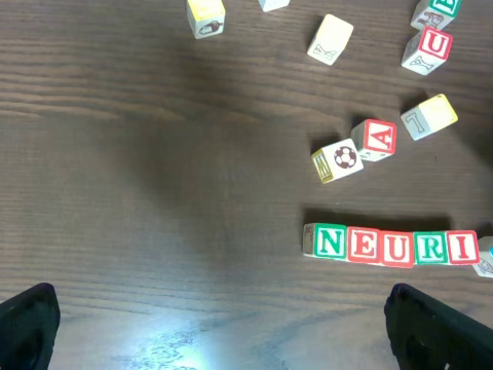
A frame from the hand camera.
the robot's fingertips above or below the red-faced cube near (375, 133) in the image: below
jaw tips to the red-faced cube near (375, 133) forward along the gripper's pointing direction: 225 mm
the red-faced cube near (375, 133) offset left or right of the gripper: right: 143 mm
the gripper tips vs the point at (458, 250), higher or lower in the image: lower
